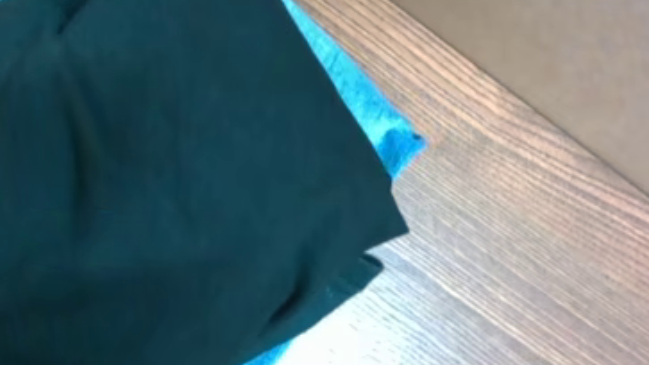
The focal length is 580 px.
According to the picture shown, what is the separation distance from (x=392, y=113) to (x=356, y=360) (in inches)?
6.58

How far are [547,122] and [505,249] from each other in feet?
0.369

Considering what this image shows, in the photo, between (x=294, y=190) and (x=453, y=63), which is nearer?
(x=294, y=190)

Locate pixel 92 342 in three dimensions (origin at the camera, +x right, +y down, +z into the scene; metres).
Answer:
(-0.088, 0.061, 0.210)

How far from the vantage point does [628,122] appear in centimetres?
45.2

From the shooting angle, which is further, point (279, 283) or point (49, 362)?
point (279, 283)

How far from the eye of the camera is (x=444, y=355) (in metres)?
0.424

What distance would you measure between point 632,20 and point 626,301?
0.736ft

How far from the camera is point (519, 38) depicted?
0.432 m

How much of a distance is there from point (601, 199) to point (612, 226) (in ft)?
0.074

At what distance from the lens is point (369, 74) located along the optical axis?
44.6 cm

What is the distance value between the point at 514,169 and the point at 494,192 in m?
0.027

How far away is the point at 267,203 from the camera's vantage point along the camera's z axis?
0.235m

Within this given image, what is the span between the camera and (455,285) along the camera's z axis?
0.438m

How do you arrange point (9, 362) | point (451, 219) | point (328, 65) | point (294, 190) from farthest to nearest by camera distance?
1. point (451, 219)
2. point (328, 65)
3. point (294, 190)
4. point (9, 362)

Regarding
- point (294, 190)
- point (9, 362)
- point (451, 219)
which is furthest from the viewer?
point (451, 219)

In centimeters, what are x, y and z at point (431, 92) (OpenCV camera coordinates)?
(7.9, -6.9, 46.2)

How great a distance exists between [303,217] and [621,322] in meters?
0.347

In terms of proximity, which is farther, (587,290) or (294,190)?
(587,290)

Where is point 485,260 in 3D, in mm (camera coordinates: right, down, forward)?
(116, 57, 451)

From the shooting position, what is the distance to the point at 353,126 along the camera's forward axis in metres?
0.269

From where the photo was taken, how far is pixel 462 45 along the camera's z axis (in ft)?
1.532

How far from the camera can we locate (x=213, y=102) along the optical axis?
23.0cm
